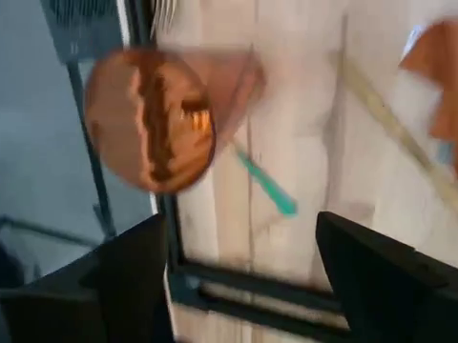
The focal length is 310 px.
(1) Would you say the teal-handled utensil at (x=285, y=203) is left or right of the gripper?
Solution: right
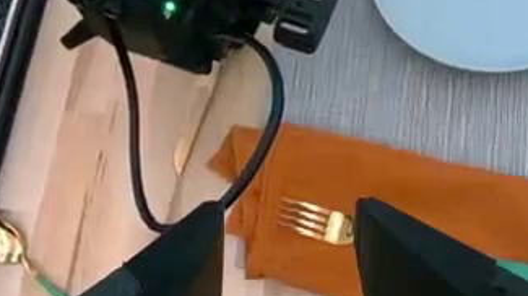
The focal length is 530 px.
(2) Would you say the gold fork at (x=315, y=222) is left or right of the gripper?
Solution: right
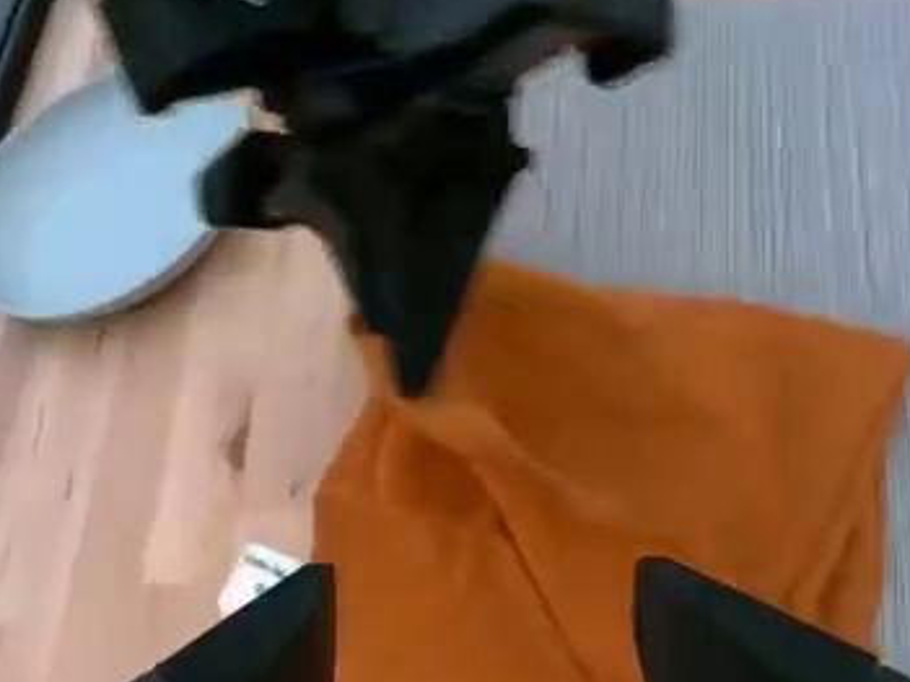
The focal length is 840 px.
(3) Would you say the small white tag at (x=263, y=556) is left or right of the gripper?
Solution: left
